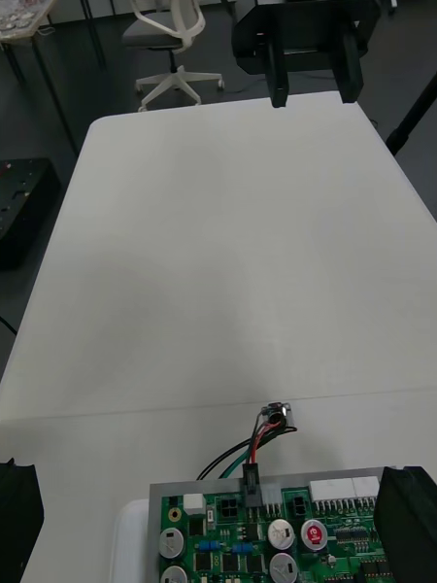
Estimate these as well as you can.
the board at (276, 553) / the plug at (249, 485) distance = 0.046 m
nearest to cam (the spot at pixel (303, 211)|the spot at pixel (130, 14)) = the spot at pixel (303, 211)
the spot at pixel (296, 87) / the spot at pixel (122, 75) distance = 1.513 m
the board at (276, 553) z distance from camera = 0.259 m
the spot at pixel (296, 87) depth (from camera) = 2.851 m
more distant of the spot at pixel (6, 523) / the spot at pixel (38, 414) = the spot at pixel (38, 414)
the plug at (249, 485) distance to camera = 0.275 m
